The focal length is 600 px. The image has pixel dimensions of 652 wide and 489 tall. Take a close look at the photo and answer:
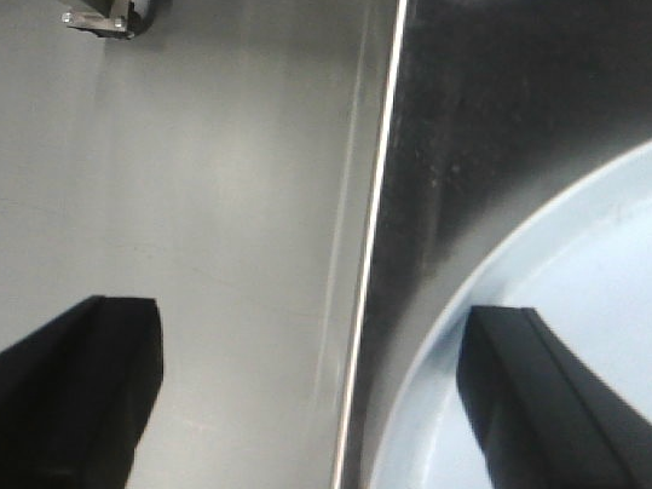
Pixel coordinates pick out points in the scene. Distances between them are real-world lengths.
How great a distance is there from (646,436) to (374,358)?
57 mm

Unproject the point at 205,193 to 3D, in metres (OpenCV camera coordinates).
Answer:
(-0.197, -0.084, 0.969)

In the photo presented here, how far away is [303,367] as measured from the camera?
0.96 metres

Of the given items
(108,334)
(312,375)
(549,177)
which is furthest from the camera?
(312,375)

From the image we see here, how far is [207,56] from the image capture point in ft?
3.16

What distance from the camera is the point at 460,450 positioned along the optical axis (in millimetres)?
156

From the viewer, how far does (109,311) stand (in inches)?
4.46

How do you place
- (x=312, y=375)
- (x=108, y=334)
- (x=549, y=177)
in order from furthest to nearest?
(x=312, y=375)
(x=549, y=177)
(x=108, y=334)

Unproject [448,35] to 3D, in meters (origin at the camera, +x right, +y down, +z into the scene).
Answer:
(0.026, -0.045, 0.128)

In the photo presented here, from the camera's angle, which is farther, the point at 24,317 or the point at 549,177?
the point at 24,317

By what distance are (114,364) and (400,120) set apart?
0.08 metres

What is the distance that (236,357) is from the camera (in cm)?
96.9

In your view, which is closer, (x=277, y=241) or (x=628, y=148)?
(x=628, y=148)

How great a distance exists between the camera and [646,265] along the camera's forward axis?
14.3 centimetres

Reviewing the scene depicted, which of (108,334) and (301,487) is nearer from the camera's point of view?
(108,334)

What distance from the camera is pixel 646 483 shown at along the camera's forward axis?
0.07 meters

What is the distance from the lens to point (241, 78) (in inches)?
37.74

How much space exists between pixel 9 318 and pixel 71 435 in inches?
41.26

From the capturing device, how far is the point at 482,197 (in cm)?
12.9

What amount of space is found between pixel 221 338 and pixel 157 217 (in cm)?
22.4

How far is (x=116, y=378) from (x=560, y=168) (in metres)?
0.10

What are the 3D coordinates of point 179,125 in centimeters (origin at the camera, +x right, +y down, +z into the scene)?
(-24.0, -19.6, 96.9)

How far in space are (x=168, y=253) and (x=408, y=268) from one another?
2.919ft
